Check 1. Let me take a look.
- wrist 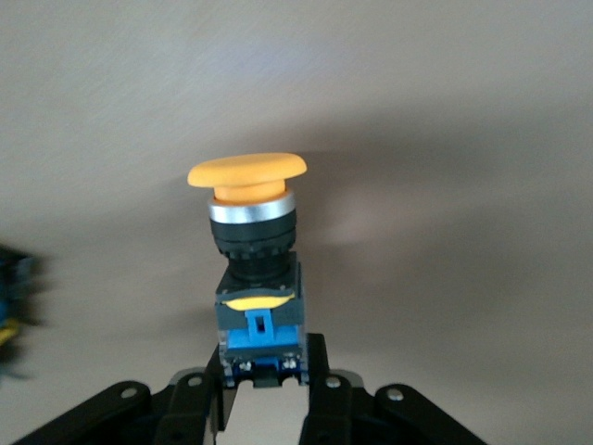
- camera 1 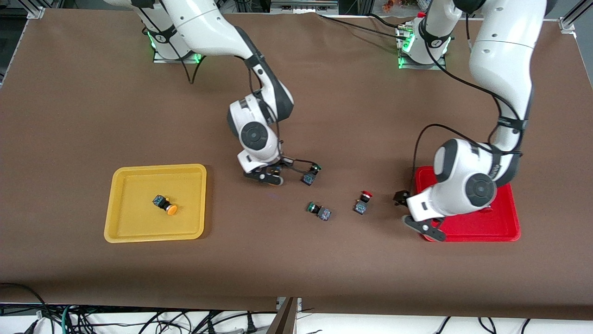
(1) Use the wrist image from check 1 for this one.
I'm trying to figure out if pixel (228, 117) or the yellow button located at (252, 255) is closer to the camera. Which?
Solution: The yellow button located at (252, 255).
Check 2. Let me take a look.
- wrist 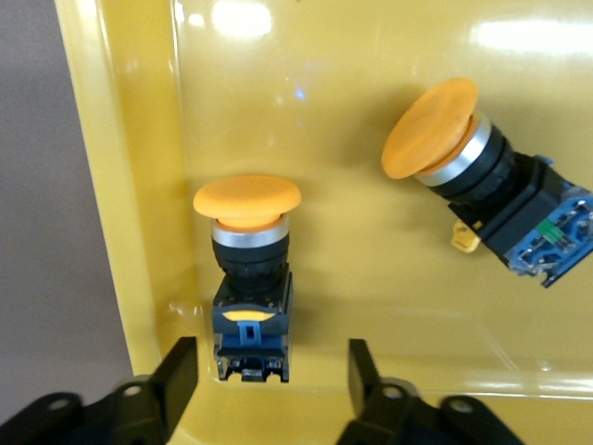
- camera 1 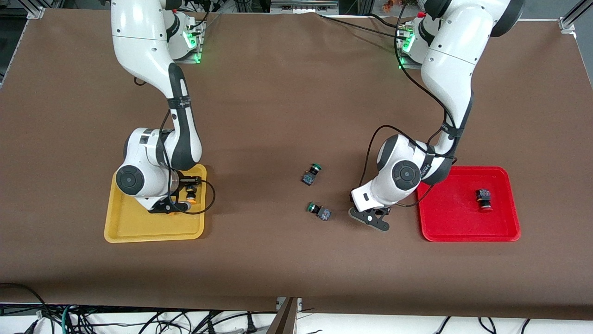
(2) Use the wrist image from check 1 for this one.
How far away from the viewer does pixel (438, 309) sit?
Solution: 172 mm.
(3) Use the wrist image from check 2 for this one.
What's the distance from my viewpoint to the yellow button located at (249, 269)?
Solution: 130 mm.
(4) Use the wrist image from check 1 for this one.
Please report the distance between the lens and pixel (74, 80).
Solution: 143 mm.
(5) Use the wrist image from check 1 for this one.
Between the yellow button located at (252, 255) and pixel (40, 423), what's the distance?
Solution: 185 mm.
